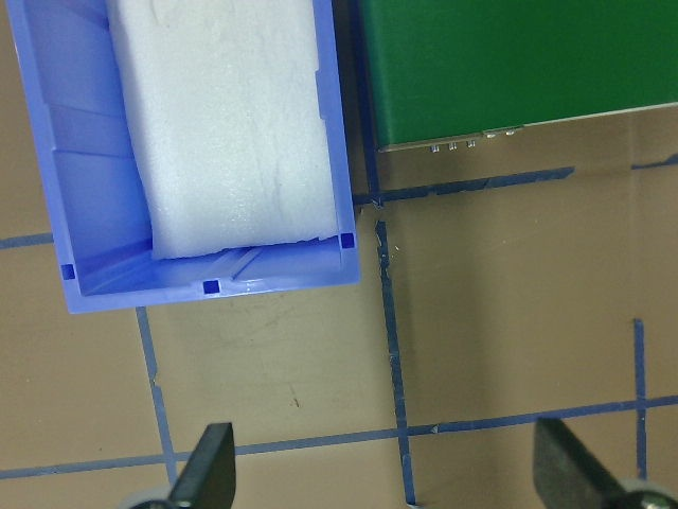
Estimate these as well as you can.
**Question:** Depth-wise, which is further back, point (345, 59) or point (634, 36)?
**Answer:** Point (345, 59)

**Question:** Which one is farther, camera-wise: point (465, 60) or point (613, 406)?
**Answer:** Point (613, 406)

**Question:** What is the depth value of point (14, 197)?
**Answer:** 461mm

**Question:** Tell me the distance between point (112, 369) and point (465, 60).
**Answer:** 429mm

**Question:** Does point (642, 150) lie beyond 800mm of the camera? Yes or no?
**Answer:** No

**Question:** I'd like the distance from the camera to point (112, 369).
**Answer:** 489mm

